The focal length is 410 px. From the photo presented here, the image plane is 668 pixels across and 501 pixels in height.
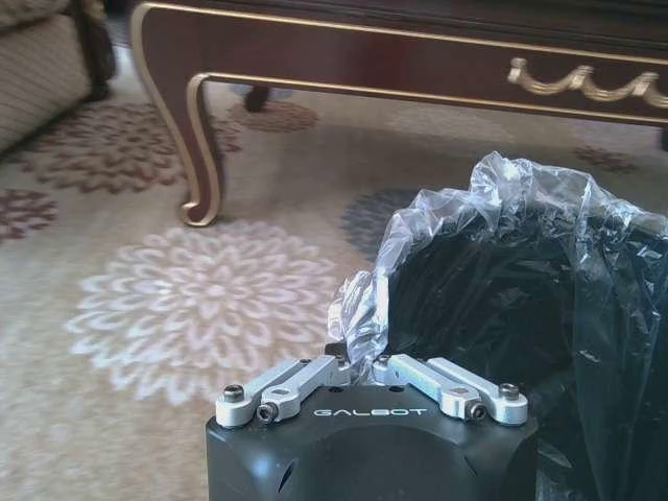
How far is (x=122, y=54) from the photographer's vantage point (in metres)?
1.736

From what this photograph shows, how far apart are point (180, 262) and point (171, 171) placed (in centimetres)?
36.3

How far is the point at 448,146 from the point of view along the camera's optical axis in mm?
1338

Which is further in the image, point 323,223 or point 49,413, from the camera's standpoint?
point 323,223

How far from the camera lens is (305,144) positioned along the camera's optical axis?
124.4 centimetres

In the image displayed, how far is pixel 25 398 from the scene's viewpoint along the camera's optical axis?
53.8 centimetres

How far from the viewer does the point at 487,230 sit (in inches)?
9.47

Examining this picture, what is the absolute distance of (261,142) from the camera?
121.9 cm

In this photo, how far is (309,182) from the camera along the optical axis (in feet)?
3.483

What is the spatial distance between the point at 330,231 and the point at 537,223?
0.681 metres

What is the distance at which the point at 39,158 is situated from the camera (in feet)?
3.346

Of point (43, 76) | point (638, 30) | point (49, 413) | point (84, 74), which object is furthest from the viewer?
point (84, 74)

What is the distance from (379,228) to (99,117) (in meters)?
0.946

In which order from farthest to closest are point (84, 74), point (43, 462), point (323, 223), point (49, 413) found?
1. point (84, 74)
2. point (323, 223)
3. point (49, 413)
4. point (43, 462)

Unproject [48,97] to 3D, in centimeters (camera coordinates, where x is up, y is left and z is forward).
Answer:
(41.6, 75.4, 107.2)

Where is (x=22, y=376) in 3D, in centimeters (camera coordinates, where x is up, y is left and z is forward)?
(-16.7, 43.2, 56.2)

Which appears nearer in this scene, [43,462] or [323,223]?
[43,462]

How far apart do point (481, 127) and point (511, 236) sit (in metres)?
1.421

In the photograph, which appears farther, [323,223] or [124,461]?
[323,223]

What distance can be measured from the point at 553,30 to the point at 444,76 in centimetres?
17.2

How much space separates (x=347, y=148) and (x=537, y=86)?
640mm

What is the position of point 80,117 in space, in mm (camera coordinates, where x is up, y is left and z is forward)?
(416, 766, 1227)

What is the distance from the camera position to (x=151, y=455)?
49.8 cm
